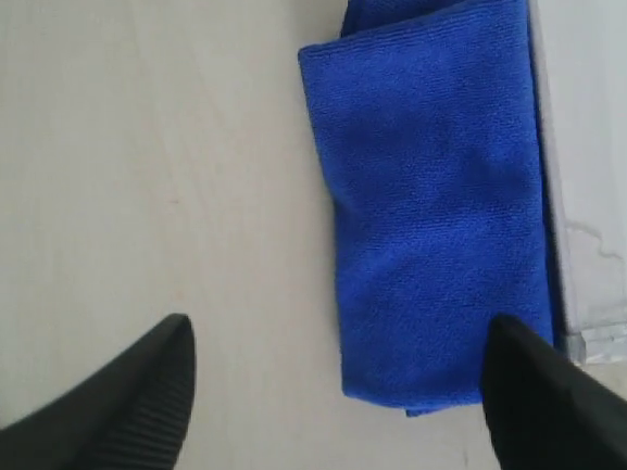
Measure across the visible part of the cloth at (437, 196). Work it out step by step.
Actual size ≈ 8.0 cm
Opposite edges: (334, 208), (543, 185)
Apparent size = √((543 - 334)² + (208 - 185)²) = 210 px
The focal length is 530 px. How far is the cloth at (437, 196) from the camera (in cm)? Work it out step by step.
Distance from the camera = focal length × actual size / apparent size = 530 × 8.0 / 210 = 20.2 cm
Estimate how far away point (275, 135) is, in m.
0.23
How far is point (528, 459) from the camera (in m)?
0.10
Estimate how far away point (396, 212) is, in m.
0.20
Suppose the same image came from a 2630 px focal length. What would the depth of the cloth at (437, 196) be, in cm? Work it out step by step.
Distance from the camera = focal length × actual size / apparent size = 2630 × 8.0 / 210 = 100.2 cm
